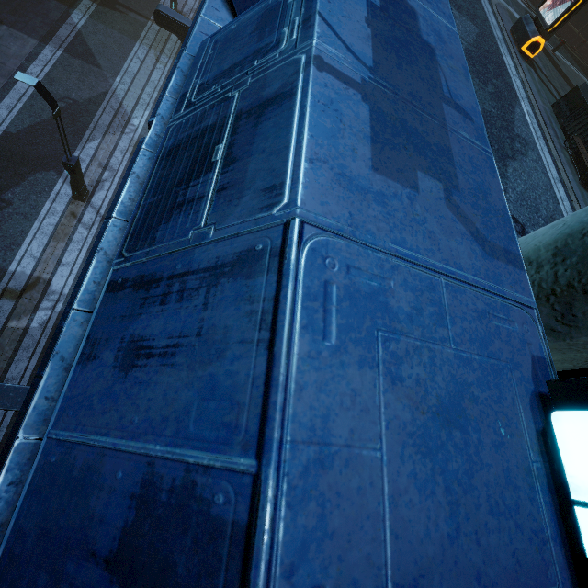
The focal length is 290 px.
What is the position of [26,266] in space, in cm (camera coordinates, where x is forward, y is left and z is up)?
(1239, 1129, 114)

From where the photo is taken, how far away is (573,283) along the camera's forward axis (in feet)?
5.19

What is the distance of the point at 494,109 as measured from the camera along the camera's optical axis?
8.19m

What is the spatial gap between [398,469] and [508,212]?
145 centimetres

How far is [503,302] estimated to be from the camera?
1.20 meters

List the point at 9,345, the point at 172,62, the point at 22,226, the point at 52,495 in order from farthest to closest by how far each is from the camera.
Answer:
the point at 172,62 > the point at 22,226 > the point at 9,345 > the point at 52,495

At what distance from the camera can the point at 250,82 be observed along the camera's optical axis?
1.42 meters

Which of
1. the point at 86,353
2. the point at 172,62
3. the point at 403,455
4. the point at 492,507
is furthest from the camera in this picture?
the point at 172,62

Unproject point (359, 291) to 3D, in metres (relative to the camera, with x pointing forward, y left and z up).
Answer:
(0.88, -0.20, 0.01)

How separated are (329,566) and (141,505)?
0.46 meters

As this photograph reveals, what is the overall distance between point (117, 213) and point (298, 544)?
5.15 ft

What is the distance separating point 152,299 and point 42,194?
57.3 ft

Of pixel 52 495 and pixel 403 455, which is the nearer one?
pixel 403 455

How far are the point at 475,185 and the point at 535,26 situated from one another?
54.6ft

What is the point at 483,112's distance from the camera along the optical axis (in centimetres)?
773

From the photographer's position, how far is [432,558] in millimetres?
686

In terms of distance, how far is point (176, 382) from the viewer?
0.83 meters

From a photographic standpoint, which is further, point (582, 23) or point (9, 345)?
point (582, 23)

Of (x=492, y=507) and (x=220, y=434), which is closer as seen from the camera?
(x=220, y=434)

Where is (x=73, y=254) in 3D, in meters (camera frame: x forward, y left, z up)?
(13.34, 9.99, 1.81)

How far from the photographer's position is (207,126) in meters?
1.44

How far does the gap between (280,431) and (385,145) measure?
1.18 metres

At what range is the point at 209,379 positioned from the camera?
78 centimetres
